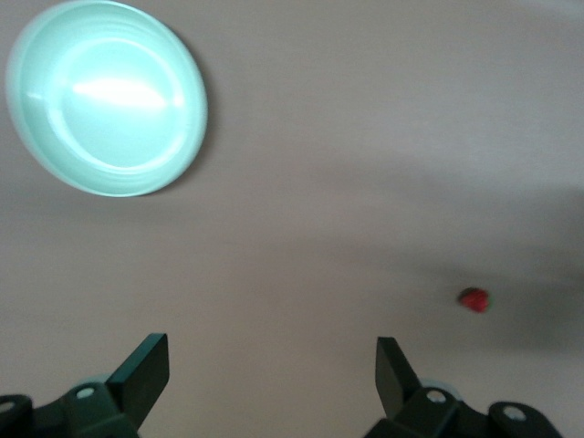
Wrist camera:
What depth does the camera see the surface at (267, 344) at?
Estimated at 48.2 cm.
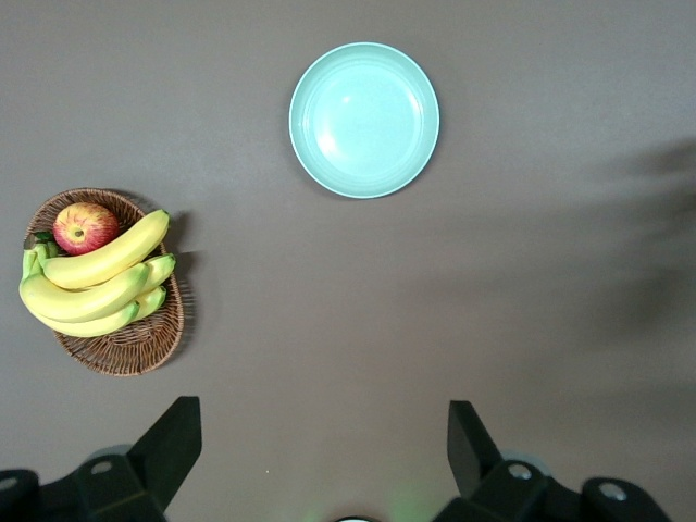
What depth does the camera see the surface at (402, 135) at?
Estimated at 57.5 cm.
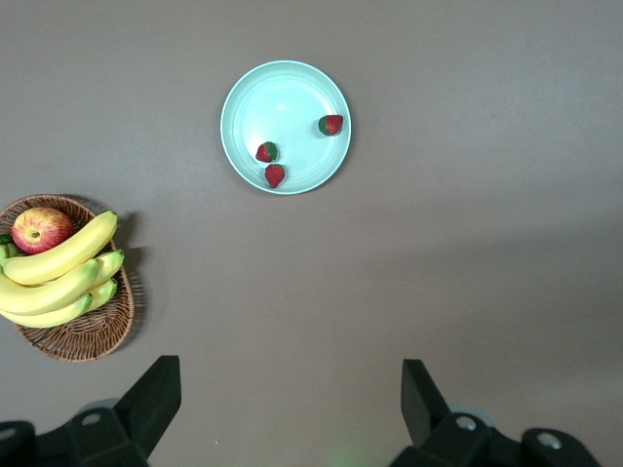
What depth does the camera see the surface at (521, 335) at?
Estimated at 64.9 cm.
